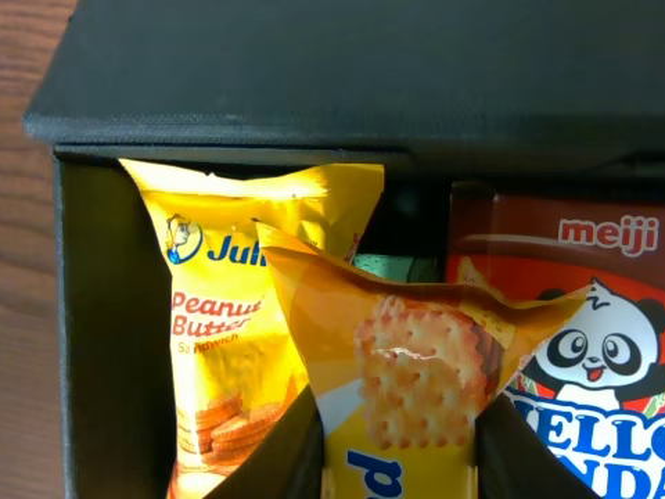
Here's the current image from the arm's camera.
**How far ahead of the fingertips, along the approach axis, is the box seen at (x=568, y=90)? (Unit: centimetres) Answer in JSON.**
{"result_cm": 1.2}

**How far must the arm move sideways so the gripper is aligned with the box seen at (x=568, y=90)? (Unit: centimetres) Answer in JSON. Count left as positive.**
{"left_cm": -3.1}

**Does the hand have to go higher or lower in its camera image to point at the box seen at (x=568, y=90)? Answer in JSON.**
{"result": "up"}

